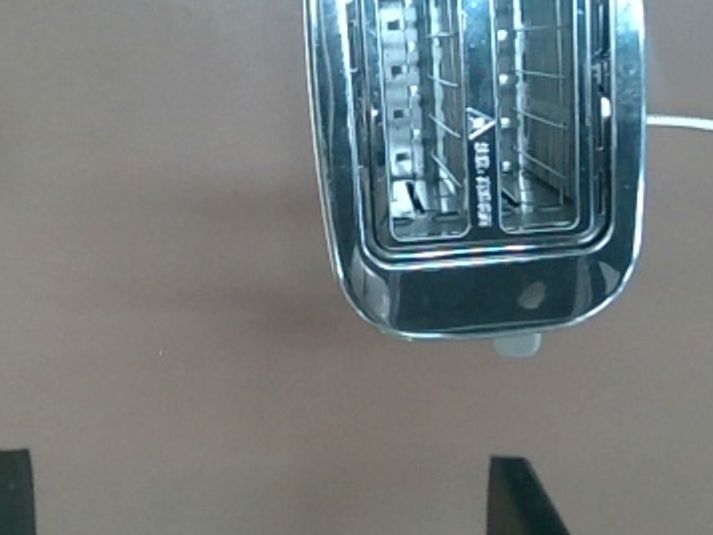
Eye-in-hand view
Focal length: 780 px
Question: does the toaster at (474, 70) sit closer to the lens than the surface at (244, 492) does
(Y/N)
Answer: Y

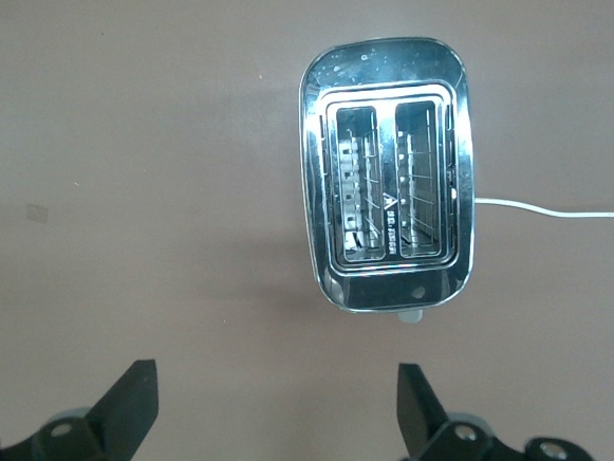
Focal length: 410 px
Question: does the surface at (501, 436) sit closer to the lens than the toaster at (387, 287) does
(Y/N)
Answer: N

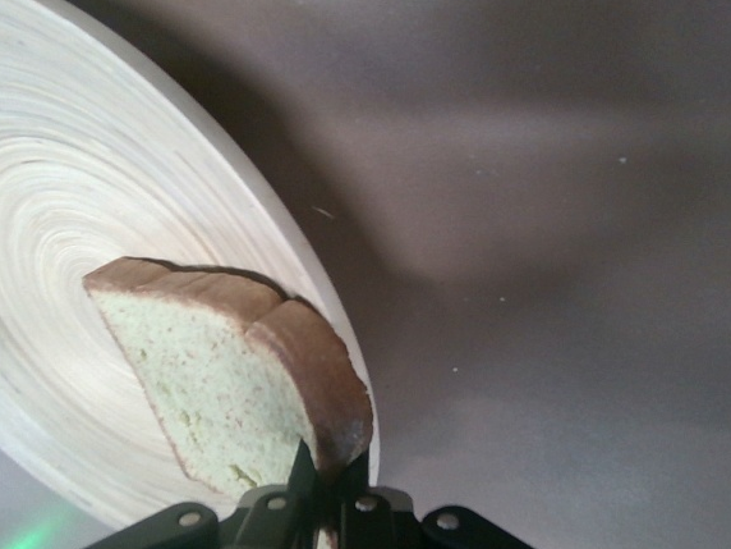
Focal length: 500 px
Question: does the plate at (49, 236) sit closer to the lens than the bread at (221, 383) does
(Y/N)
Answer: N

